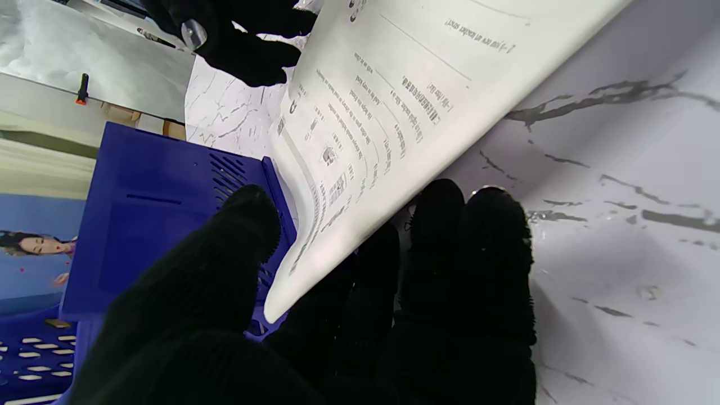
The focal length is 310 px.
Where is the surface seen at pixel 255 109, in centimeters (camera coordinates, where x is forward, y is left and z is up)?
(34.4, 10.4, 11.5)

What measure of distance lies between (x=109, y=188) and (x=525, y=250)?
220mm

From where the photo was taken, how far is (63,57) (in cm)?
177.1

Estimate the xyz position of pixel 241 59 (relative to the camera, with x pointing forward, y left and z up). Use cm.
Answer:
(21.5, 7.5, 10.7)

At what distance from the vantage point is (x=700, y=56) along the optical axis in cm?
7.7

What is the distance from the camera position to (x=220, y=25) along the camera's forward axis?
0.197 m

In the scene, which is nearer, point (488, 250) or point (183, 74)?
point (488, 250)

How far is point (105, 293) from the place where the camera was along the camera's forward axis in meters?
0.142

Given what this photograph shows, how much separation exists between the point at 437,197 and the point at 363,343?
5.4 centimetres

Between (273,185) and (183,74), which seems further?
(183,74)

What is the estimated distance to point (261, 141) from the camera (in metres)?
0.315

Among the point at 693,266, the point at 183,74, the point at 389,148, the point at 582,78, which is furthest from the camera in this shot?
the point at 183,74

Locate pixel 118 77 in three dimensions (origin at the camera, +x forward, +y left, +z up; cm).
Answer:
(187.5, 141.4, 83.1)

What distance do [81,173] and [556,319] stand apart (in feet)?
0.848

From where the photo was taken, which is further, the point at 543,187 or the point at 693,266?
the point at 543,187

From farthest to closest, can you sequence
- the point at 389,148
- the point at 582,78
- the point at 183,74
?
the point at 183,74
the point at 389,148
the point at 582,78

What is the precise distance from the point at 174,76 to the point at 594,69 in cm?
267.0

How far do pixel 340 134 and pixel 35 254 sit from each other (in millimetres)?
228

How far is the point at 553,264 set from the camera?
97 millimetres

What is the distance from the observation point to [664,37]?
0.272 ft

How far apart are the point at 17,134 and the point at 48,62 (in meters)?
2.233

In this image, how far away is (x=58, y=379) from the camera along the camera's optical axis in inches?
11.36

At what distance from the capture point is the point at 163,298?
6.0 cm
